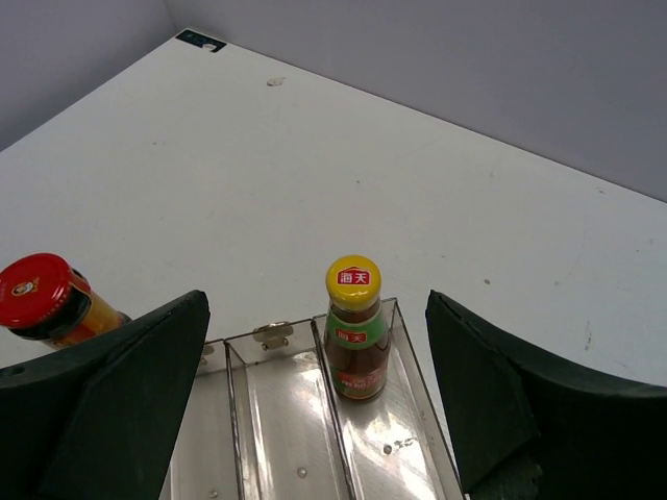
whats the distance gripper tips -> the yellow cap seen at (x=352, y=276)
Use a full sentence. The gap between the jaw tips and the yellow cap seen at (x=352, y=276) is about 9.4 cm.
Which way must you shift to be aligned with the spice jar seen at (x=49, y=304): left or right? Use a full sentence. Aligning the TCP with the spice jar seen at (x=49, y=304) requires a shift to the left.
What's the distance from my viewpoint to the spice jar seen at (x=49, y=304)? Use a full sentence. The distance between the lens and the spice jar seen at (x=49, y=304) is 31.3 cm.
